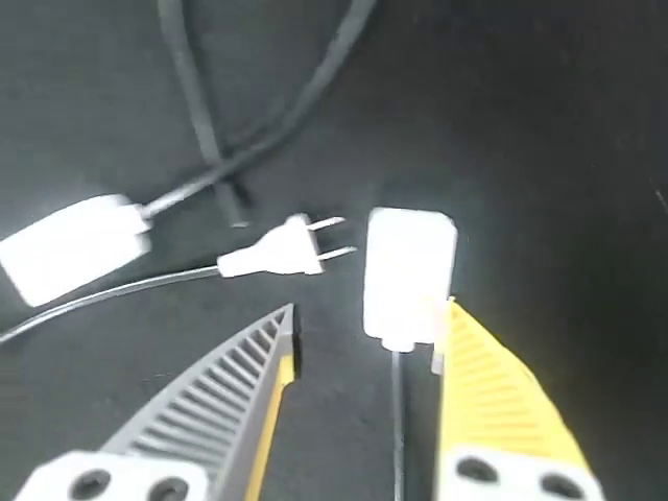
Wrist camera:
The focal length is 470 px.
is the camera less than 3.8 centimetres away from point (x=221, y=468)
True or false? -> False
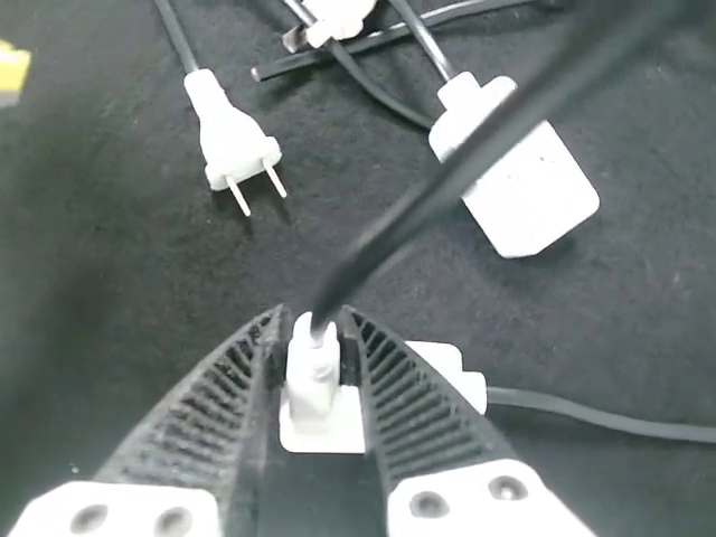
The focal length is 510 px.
is the camera less than 10 centimetres away from point (x=658, y=363)
True or false? -> False
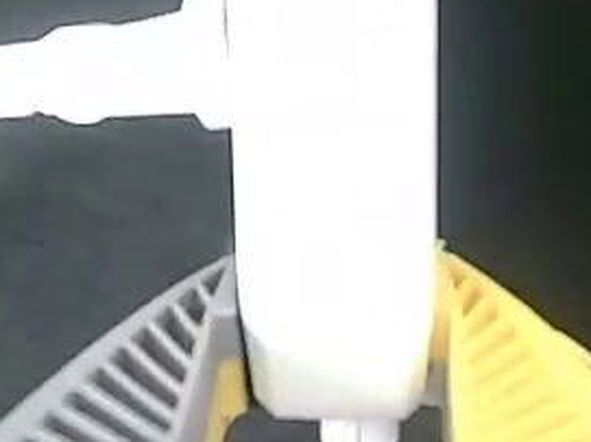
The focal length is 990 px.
is the camera less than 5 centimetres away from the plug @ (x=334, y=125)
True or false? -> False
